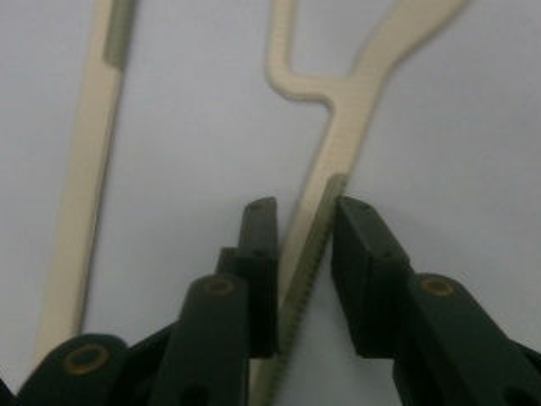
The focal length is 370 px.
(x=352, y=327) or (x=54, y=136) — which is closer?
(x=352, y=327)

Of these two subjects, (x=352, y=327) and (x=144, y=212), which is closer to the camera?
(x=352, y=327)

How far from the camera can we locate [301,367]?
106 mm

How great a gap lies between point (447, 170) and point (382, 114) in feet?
0.082

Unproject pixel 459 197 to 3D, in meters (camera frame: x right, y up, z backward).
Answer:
(0.055, 0.002, -0.106)

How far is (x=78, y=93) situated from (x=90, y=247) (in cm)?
4.9

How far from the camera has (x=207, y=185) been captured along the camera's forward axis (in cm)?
11.1

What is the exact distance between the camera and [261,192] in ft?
0.361

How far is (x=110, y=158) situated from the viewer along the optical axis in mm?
113

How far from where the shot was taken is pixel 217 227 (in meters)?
0.110

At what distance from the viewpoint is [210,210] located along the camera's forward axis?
0.362ft

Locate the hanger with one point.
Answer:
(345, 127)

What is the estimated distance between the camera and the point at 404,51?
11.0cm

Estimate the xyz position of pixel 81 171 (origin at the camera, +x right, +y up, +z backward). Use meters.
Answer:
(-0.058, 0.010, -0.113)

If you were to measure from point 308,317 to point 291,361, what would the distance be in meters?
0.014

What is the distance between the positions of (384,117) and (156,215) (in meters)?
0.075

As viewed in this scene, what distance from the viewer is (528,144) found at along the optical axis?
4.17 inches

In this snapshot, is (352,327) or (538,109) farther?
(538,109)
